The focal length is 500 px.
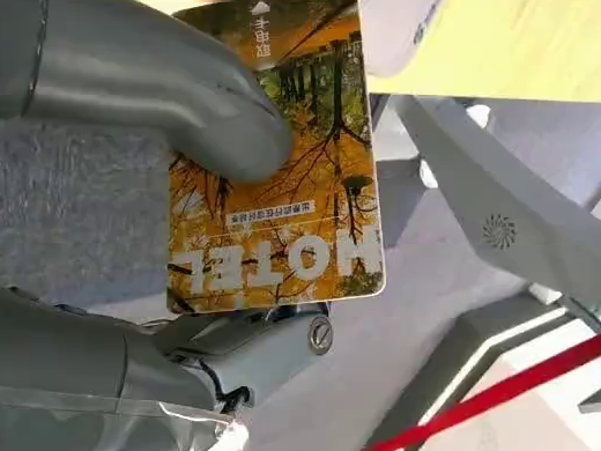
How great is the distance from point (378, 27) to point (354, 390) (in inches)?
113.35

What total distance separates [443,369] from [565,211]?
2.21 metres

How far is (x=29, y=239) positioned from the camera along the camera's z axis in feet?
3.77

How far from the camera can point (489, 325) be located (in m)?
3.03

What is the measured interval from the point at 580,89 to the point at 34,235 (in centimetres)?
112.4

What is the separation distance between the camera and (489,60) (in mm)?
387

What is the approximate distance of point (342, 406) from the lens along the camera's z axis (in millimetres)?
3010

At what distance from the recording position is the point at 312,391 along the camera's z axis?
2627 mm

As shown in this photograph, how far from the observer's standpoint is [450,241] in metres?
2.31

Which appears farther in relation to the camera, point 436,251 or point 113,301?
point 436,251

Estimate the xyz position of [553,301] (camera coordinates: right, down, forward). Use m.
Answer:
(1.628, 0.488, 3.300)

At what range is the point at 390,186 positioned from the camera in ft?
5.83

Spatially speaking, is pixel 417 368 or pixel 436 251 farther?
pixel 417 368

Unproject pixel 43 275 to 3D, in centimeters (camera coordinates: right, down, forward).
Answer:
(-65.2, 12.7, 123.8)

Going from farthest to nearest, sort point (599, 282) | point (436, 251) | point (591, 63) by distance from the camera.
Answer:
point (436, 251) → point (599, 282) → point (591, 63)

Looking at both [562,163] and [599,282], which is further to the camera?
[562,163]

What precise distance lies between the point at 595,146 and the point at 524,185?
161.4cm

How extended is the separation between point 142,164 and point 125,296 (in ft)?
1.52

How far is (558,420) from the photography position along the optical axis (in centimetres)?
267.7

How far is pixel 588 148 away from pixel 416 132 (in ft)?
5.23

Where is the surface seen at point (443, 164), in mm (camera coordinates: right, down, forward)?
(380, -163, 1350)

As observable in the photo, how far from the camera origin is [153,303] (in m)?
1.55

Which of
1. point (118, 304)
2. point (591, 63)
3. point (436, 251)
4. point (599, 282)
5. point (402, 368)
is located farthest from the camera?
point (402, 368)
